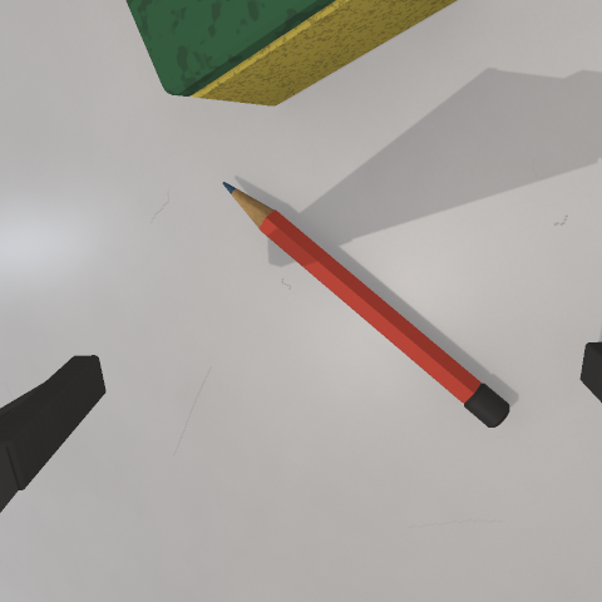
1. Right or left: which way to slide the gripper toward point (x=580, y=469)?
Right
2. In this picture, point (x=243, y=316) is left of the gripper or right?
Left
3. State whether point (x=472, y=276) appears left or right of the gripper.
Right
